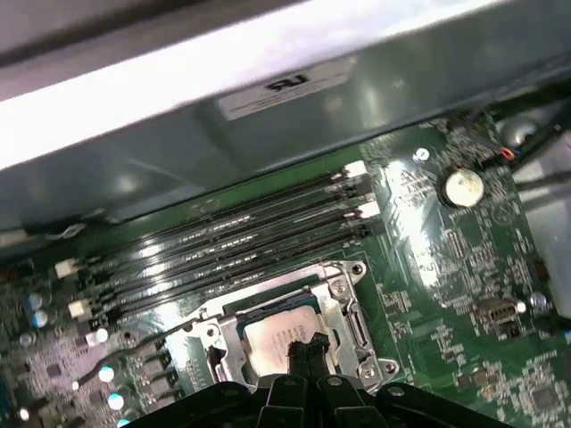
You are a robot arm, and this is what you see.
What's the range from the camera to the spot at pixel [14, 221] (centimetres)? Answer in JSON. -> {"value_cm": 12.5}
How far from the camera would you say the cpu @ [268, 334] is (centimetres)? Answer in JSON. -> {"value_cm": 18.0}
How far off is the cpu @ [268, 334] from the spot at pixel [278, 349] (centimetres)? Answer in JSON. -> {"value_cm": 0.9}
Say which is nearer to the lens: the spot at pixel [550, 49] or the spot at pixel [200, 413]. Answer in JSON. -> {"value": "spot at pixel [200, 413]"}
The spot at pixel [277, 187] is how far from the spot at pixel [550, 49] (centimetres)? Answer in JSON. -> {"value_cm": 12.4}
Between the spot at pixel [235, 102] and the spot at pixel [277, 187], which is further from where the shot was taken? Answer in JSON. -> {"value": "spot at pixel [277, 187]"}
